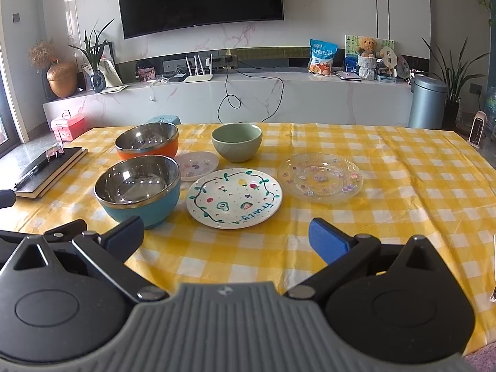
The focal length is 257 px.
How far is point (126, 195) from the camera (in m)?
0.36
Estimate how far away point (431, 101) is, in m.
1.14
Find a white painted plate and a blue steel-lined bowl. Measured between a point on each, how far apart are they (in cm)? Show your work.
White painted plate: at (234, 197), depth ≈ 38.6 cm
Blue steel-lined bowl: at (138, 189), depth ≈ 36.4 cm
Difference across the image ≈ 14.4 cm
Depth difference = 38.6 - 36.4 = 2.2 cm
Distance = √(difference across the image² + depth difference²) = √(14.4² + 2.2²) = 14.6 cm
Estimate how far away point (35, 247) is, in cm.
6.7
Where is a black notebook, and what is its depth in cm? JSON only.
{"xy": [50, 170], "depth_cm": 48.1}
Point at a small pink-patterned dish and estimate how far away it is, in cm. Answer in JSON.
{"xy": [197, 165], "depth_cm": 48.5}
